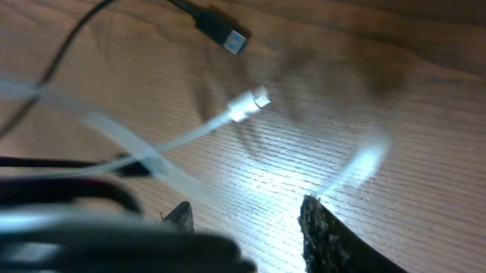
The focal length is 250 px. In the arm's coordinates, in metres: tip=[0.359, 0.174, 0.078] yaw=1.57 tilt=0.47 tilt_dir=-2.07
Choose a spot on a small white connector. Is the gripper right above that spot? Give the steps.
Small white connector: at (247, 105)
Going straight down, the gripper lands at: (292, 161)
Error right in the picture ≈ -0.034 m
Error up in the picture ≈ 0.038 m
Picture right, in the arm's axes = (cos(yaw), sin(yaw)) = (cos(1.57), sin(1.57)) = (0.001, 1.000)
Picture up, in the arm's axes = (-sin(yaw), cos(yaw)) = (-1.000, 0.001)
Move = error right * picture right + error up * picture up = -0.034 * (0.001, 1.000) + 0.038 * (-1.000, 0.001) = (-0.038, -0.034) m
Target = tip + move = (0.359, 0.174) + (-0.038, -0.034) = (0.321, 0.140) m
Distance to move = sqrt((-0.038)^2 + (-0.034)^2) = 0.051 m
Lined up (within 0.02 m)? 0.051 >= 0.02, so no
